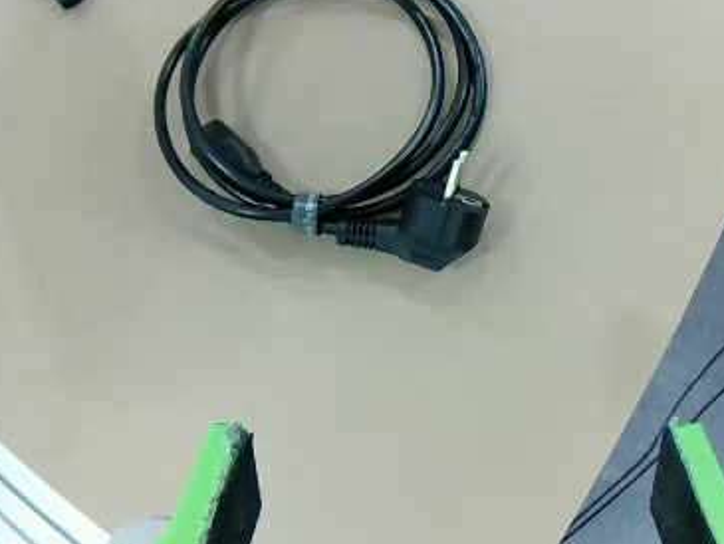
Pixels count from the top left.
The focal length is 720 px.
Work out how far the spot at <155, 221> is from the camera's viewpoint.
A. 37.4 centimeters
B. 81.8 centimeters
A
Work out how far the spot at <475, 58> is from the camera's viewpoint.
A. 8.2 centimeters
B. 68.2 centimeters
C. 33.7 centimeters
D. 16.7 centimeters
C
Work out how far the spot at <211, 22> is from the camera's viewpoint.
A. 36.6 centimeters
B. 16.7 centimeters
A
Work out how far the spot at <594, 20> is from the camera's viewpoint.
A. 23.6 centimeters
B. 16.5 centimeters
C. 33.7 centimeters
C
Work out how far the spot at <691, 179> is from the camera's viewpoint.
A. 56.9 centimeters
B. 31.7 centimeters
B
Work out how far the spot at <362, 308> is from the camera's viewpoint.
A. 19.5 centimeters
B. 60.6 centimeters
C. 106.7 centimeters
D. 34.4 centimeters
D
